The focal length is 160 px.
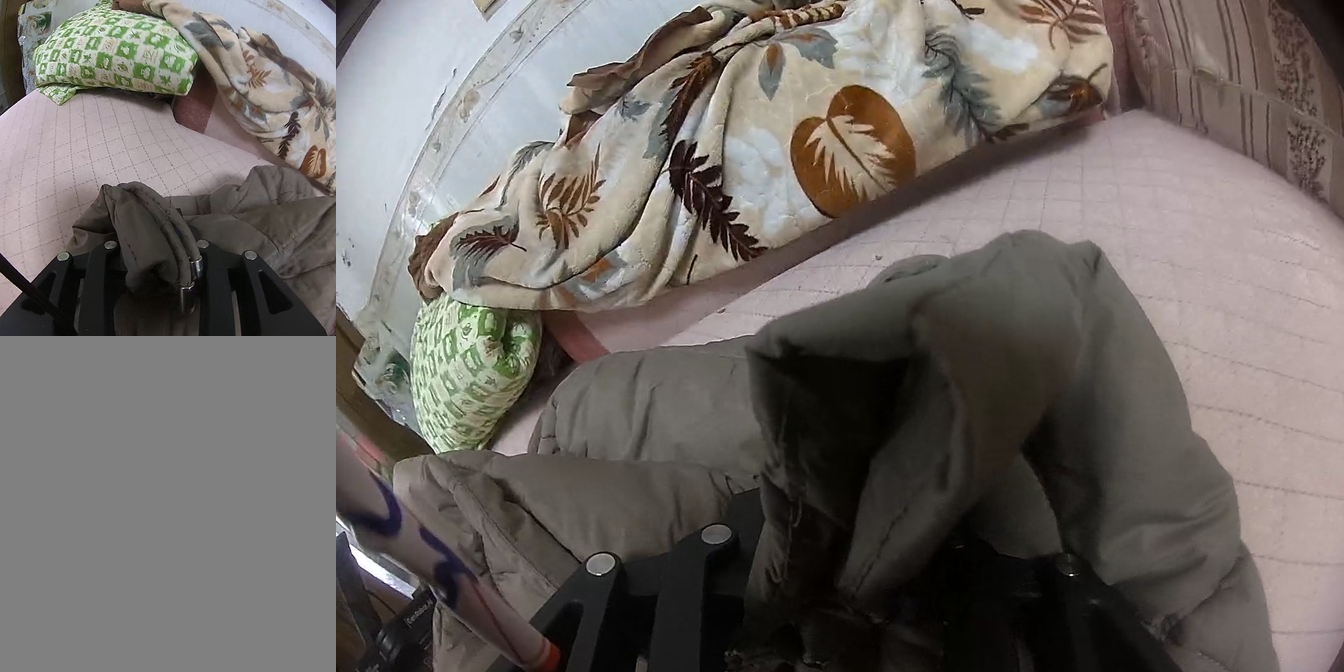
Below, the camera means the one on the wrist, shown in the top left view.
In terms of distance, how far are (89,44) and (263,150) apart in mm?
526

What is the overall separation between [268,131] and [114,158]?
1.194 feet

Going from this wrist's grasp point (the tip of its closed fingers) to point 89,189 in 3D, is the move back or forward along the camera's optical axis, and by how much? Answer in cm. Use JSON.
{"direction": "forward", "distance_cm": 8.4}

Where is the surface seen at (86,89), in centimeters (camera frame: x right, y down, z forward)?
(-23.3, -23.1, 38.0)

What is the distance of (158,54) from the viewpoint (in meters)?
0.24

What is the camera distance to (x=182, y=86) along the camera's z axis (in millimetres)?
284

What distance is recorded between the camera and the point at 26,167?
0.656 ft

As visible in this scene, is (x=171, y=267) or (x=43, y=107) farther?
(x=43, y=107)

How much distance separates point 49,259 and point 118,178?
0.16 meters

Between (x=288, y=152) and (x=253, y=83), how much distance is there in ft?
0.71

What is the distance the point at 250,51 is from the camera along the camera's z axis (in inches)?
11.90

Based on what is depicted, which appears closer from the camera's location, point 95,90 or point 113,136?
point 113,136

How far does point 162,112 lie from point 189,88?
0.387 feet

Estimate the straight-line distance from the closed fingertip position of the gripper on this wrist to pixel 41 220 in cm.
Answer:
16.7

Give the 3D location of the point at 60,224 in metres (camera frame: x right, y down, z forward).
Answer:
(-0.141, 0.074, 0.164)

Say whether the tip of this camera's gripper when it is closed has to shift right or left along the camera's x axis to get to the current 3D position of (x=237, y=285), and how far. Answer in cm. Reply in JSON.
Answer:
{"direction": "right", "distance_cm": 4.5}

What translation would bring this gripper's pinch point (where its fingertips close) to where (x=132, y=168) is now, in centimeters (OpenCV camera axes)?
(-5.0, -3.7, 13.0)

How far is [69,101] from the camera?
33.6 centimetres

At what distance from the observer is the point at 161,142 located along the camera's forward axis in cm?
32.5

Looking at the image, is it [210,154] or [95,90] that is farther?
[95,90]

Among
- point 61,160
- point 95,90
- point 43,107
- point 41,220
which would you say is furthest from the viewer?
point 95,90

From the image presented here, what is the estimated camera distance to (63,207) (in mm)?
181

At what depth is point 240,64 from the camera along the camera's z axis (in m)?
0.28

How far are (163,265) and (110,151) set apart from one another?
239mm

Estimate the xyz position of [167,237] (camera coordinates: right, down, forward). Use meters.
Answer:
(0.000, 0.037, 0.080)

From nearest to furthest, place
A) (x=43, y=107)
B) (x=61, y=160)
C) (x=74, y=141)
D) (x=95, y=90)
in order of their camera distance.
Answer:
1. (x=61, y=160)
2. (x=74, y=141)
3. (x=43, y=107)
4. (x=95, y=90)

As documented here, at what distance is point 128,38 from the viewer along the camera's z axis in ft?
0.77
